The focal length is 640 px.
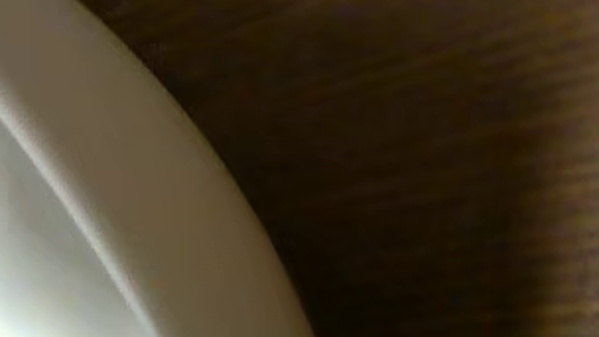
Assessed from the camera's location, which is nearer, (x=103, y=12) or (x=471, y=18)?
(x=471, y=18)

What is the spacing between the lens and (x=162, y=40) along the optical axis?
3.89 inches

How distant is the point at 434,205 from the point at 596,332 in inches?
1.06

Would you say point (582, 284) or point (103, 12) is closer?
point (582, 284)

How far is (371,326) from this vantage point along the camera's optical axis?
0.096 meters

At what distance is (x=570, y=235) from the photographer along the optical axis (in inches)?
3.17

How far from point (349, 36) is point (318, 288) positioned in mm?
38

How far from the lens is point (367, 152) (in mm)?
89

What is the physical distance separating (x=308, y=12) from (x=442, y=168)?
0.028 meters

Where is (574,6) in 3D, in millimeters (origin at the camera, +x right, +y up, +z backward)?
(32, 19, -75)

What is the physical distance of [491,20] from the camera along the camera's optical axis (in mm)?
79

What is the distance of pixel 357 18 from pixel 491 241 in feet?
0.114

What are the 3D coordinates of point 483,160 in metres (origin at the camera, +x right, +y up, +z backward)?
(0.024, 0.001, -0.083)

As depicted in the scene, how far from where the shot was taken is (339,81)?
3.49 inches

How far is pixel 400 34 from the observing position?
3.29 inches

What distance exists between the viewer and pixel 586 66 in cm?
7.5

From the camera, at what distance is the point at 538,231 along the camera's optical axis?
82mm

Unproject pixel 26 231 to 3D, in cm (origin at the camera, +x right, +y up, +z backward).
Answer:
(-5.2, -1.2, -12.2)

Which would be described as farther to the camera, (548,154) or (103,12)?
(103,12)

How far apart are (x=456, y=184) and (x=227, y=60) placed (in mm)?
37

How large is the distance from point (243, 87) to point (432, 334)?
0.045 meters
